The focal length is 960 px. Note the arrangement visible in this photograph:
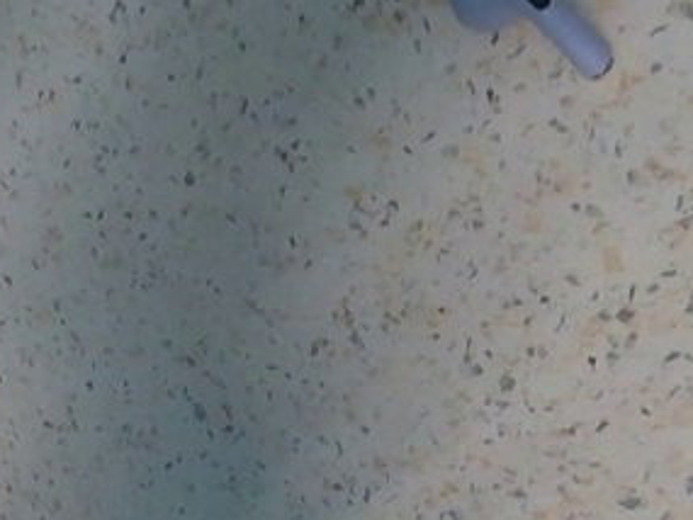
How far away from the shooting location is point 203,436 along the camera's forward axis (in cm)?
25.4

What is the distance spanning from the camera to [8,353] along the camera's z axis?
28.2 cm

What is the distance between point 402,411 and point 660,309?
0.061 meters

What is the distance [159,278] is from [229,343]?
0.026m

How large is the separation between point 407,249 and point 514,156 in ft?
0.101

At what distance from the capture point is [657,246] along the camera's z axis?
0.190 metres

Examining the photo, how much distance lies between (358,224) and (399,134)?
0.87 inches

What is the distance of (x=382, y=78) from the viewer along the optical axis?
207 millimetres

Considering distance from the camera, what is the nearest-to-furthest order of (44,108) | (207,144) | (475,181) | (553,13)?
(553,13), (475,181), (207,144), (44,108)

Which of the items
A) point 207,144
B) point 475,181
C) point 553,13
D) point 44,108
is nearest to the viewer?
point 553,13

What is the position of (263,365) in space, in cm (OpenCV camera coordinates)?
(-2.1, 2.7, 23.9)

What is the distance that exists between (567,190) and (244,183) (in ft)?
0.245

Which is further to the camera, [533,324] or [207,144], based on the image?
[207,144]

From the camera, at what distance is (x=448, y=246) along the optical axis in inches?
8.22

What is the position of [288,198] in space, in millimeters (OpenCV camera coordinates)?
(-14, -14, 224)

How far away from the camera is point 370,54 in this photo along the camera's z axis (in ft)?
0.678

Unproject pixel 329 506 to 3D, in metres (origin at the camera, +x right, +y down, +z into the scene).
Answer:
(-0.004, 0.063, 0.239)

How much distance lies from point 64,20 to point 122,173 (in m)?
0.041

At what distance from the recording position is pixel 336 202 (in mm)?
219

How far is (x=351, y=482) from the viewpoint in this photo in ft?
0.771

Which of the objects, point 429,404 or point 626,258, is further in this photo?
point 429,404

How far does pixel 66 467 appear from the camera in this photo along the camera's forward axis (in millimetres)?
283

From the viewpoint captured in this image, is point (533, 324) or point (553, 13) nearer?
point (553, 13)
